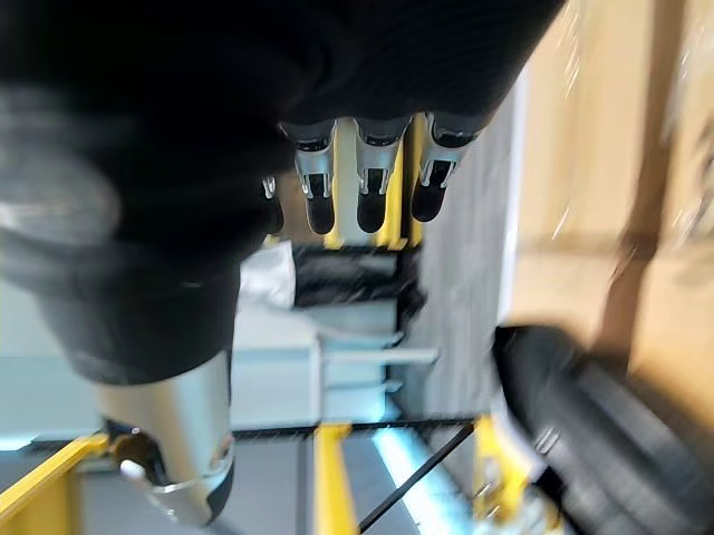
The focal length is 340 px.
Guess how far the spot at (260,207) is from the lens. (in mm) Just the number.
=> 76
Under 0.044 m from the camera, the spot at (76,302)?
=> nope
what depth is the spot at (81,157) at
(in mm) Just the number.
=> 52
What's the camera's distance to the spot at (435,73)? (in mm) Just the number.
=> 65
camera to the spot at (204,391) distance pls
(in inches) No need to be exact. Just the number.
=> 3
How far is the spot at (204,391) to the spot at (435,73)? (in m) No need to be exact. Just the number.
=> 0.09
